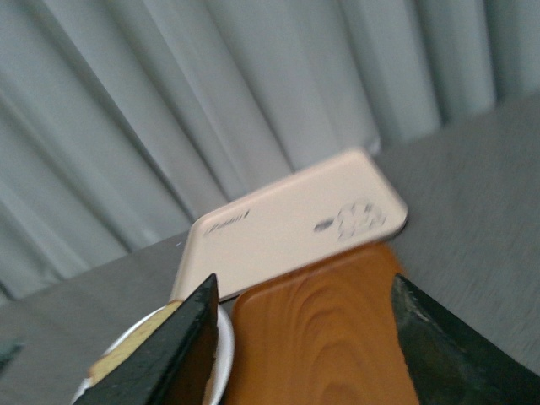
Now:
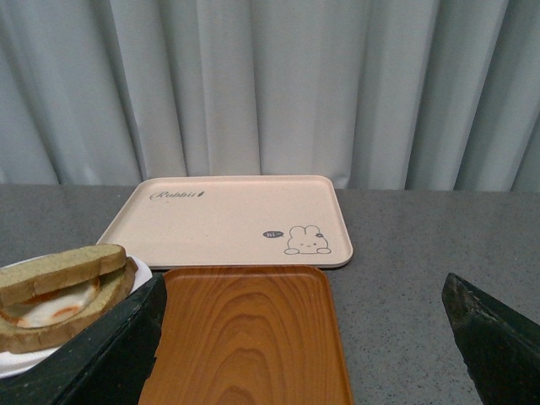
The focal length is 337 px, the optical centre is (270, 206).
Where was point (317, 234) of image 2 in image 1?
[366, 209]
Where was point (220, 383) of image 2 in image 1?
[317, 385]
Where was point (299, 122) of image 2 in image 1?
[308, 109]
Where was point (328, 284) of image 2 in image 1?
[392, 254]
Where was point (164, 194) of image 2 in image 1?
[215, 227]
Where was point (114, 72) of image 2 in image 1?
[131, 140]
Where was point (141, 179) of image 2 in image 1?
[191, 221]
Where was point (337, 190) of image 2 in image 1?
[373, 156]
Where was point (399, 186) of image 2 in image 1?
[435, 124]
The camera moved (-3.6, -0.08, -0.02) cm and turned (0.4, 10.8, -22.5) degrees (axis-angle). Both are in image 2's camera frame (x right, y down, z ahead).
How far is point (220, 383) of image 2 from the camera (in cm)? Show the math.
In image 1: (317, 385)
Lens distortion: small
Corrected for the turn = (317, 385) rotated by (-0.4, -10.8, 22.5) degrees = (181, 382)
Shift in x = 181 - 220 = -39 px
Pixels from centre = 181 - 270 = -89 px
Depth = (focal length * move right - pixels from centre * move ahead) / shift = (337 * (-3.6) - (-89) * (-0.02)) / (-39) = (-1213.2 - 1.78) / (-39) = -1214.98 / (-39) = 31.2 cm
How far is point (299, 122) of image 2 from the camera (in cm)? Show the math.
In image 1: (308, 109)
Lens distortion: small
Corrected for the turn = (308, 109) rotated by (-0.4, -10.8, 22.5) degrees = (279, 122)
Shift in x = 279 - 299 = -20 px
Pixels from centre = 279 - 270 = 9 px
Depth = (focal length * move right - pixels from centre * move ahead) / shift = (337 * (-3.6) - 9 * (-0.02)) / (-20) = (-1213.2 - (-0.18)) / (-20) = -1213.02 / (-20) = 60.7 cm
